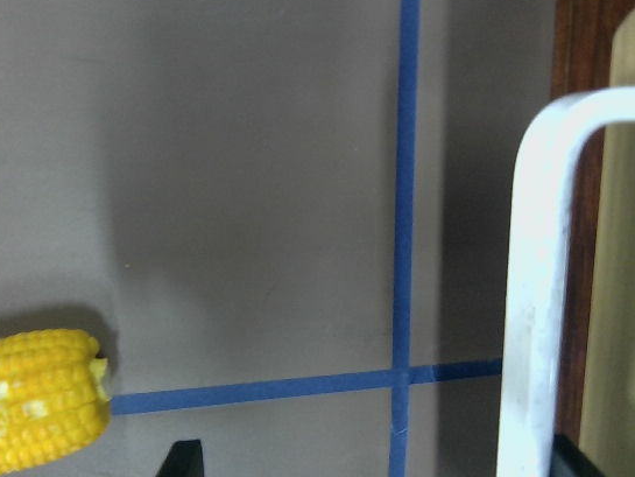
Operator: As seen in the photo, which lies farther from the camera: point <46, 4> or point <170, 370>?
Robot: point <170, 370>
Operator: Depth of point <326, 92> from the viewer (cm)? Leave out the unit.
Robot: 25.3
Operator: Which would the camera see as farther away: point <152, 439> or point <601, 383>?
Robot: point <152, 439>
Operator: How far away does point <336, 367> sit from the point where this was shot (cm)? Leave out the unit.
Robot: 27.6
Operator: Camera-to-point <436, 57> range (cm)? Leave out the unit.
Robot: 26.4
